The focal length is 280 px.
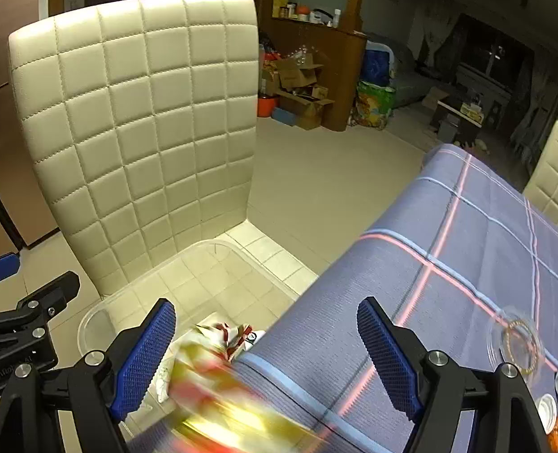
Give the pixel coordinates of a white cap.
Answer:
(547, 407)

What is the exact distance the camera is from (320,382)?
14.7 centimetres

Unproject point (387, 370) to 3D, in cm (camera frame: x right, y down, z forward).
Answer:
(3.9, 5.0, 8.3)

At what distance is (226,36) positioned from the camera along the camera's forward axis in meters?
0.35

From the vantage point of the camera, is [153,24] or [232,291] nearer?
[153,24]

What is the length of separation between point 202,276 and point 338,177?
1.43m

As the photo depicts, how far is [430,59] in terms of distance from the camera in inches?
168.02

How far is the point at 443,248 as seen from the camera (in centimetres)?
24.7

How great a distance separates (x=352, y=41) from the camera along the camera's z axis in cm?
170.8

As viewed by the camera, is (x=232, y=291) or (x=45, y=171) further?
(x=232, y=291)

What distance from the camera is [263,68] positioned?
6.465ft

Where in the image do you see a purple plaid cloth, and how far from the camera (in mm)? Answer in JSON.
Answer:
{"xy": [469, 260], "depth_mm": 241}

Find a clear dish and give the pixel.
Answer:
(516, 340)

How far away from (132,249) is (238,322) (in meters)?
0.24

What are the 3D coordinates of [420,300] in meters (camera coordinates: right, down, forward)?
(0.116, 0.060, 0.199)

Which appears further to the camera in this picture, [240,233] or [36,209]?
[36,209]

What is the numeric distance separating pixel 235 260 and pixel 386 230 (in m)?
0.23

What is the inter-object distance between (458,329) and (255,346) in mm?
165

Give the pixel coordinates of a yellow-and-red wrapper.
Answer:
[231, 421]

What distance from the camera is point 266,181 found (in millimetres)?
1591

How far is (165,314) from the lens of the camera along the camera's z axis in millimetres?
102
